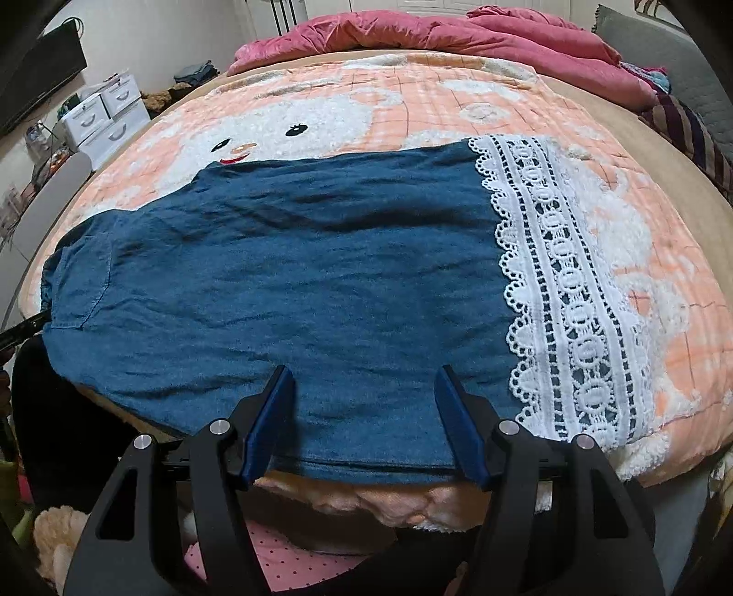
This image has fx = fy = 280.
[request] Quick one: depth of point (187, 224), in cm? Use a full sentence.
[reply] Along the camera's viewing axis, point (187, 224) is 17 centimeters out.
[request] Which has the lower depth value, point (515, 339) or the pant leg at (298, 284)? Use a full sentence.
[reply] Between point (515, 339) and the pant leg at (298, 284), the lens is nearest to point (515, 339).
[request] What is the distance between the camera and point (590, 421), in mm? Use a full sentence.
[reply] Seen from the camera, point (590, 421) lies at a depth of 78 millimeters.
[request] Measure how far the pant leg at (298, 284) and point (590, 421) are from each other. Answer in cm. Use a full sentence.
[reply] The actual distance between the pant leg at (298, 284) and point (590, 421) is close to 15 centimeters.
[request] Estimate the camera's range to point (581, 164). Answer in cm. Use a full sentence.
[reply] Point (581, 164) is at a depth of 20 centimeters.
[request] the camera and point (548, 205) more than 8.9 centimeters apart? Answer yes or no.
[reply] Yes
